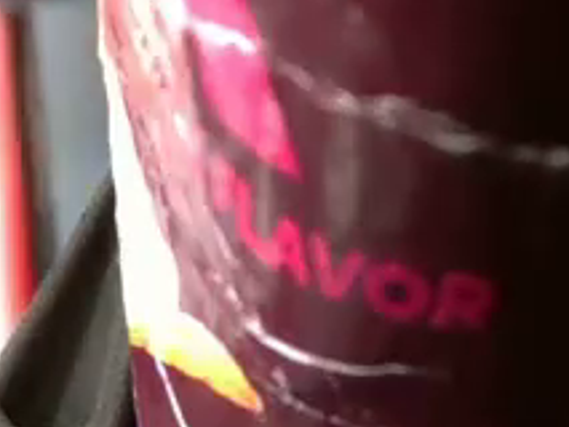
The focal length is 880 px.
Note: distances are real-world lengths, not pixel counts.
<question>What's the length of the vector from the spot at (41, 30) to the spot at (46, 65)? A rough figure will do.</question>
<answer>roughly 2 cm</answer>
<question>Along the viewing direction, how far away is the spot at (46, 65)? A rough figure will do.</question>
<answer>roughly 28 cm</answer>
<question>Give me the range from the camera to the spot at (60, 158). A rough figure will do.</question>
<answer>roughly 25 cm</answer>
<question>distance camera the spot at (17, 68)
A rough figure will do.</question>
<answer>roughly 28 cm</answer>
<question>Range to the spot at (9, 156)? A rough figure will do.</question>
<answer>roughly 25 cm</answer>
<question>If you measured straight from the spot at (9, 156) to the spot at (17, 68) with a ruler, what would you get? A rough figure will do.</question>
<answer>roughly 4 cm</answer>
<question>The spot at (41, 30) is how far from the camera? A rough figure will do.</question>
<answer>roughly 29 cm</answer>
